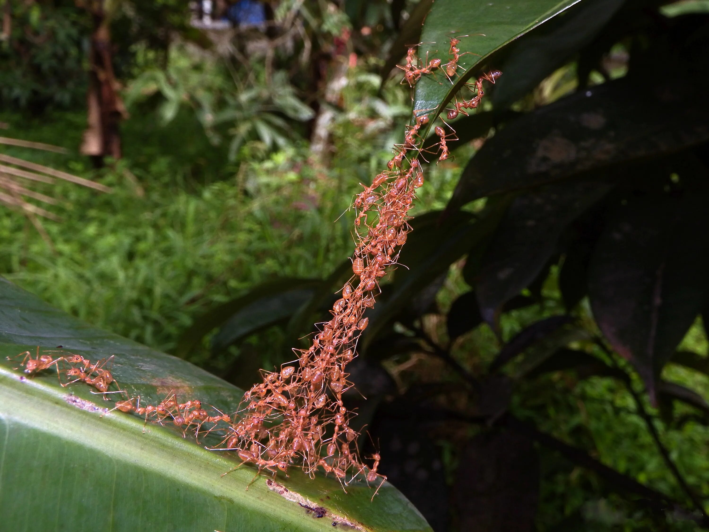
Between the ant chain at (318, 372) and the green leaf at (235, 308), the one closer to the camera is the ant chain.
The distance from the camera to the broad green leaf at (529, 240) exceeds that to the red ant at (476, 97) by 59 mm.
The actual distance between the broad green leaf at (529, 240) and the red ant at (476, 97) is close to 66 mm.
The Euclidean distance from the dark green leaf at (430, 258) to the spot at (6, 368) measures 97 mm.
